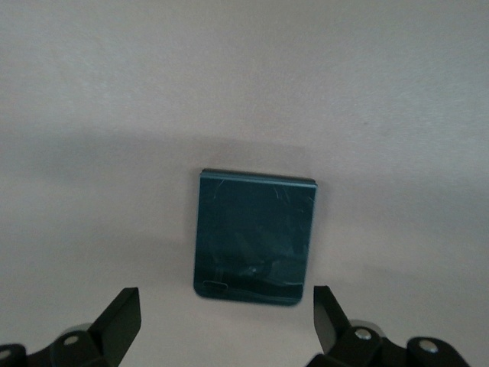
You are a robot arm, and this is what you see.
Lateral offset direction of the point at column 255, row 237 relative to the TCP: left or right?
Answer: That's right.
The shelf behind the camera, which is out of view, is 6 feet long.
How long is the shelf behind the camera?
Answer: 6 feet
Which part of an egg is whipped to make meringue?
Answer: The egg white
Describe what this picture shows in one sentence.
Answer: A shiny dark teal, roughly square item with rounded corners at one end lies on a plain light surface, with the black fingers of a gripper reaching in from the bottom corners.
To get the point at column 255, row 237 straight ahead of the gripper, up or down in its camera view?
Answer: Up, in the camera frame.
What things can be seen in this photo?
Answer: A dark, glossy, squarish object and two black gripper fingers are in view over a pale surface.
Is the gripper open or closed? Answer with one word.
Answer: Open
